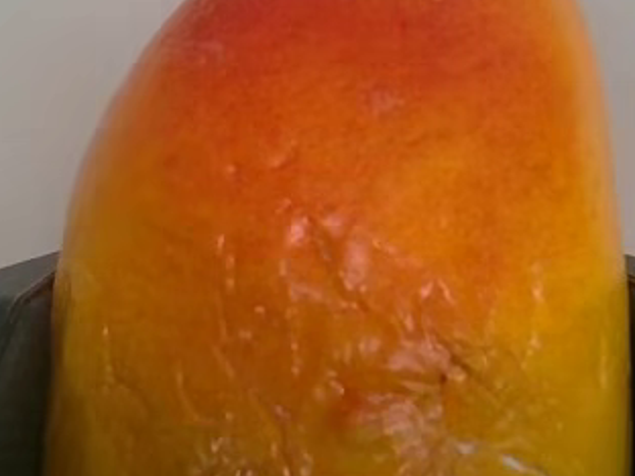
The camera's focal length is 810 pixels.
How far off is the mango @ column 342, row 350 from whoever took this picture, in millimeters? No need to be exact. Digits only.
62
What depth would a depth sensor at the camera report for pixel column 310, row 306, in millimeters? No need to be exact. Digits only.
62
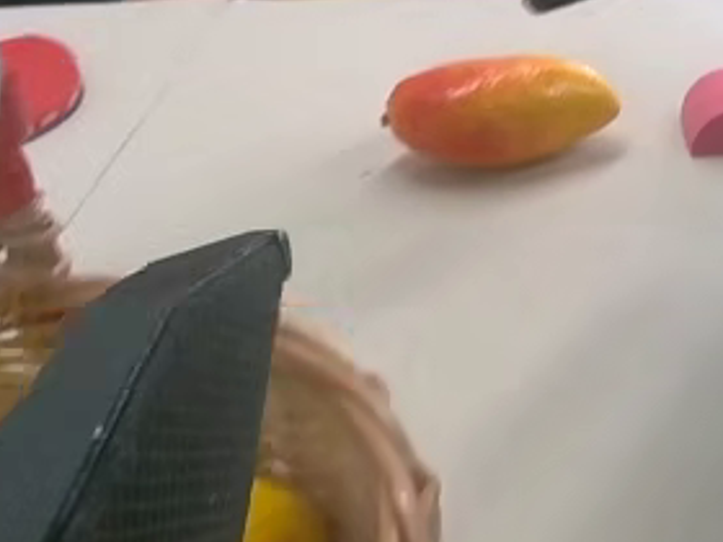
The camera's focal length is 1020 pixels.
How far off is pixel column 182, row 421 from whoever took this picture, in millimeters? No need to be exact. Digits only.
78
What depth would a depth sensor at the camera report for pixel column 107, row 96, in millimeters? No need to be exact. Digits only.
692
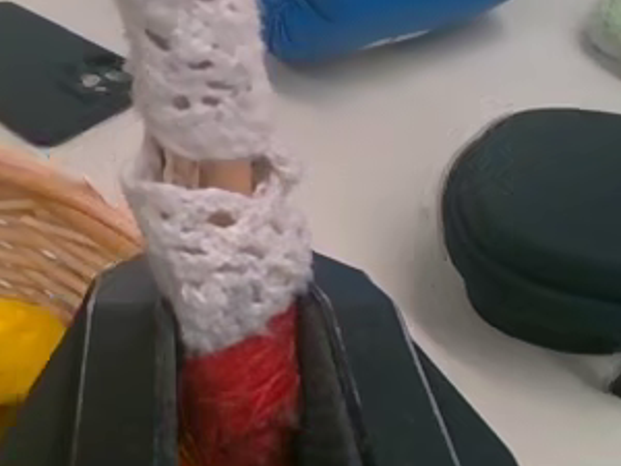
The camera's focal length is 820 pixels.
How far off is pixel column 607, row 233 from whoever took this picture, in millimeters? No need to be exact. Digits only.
255
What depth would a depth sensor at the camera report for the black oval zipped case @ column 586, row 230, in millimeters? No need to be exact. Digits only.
256
